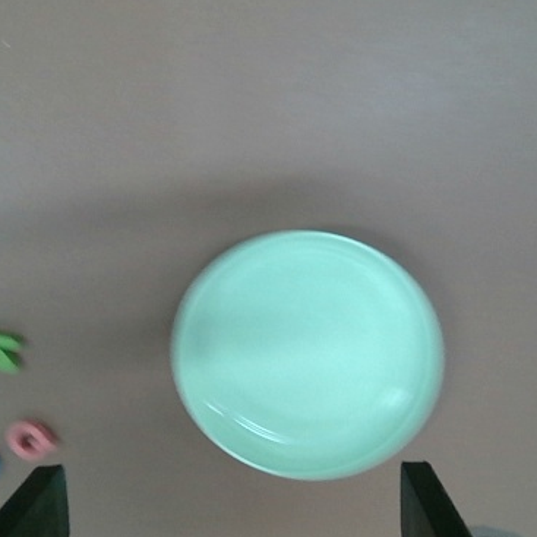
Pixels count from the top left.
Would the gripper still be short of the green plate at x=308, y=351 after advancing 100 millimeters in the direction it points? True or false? true
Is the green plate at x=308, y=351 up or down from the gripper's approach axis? down
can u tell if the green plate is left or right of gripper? right
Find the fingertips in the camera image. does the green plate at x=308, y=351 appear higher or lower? higher
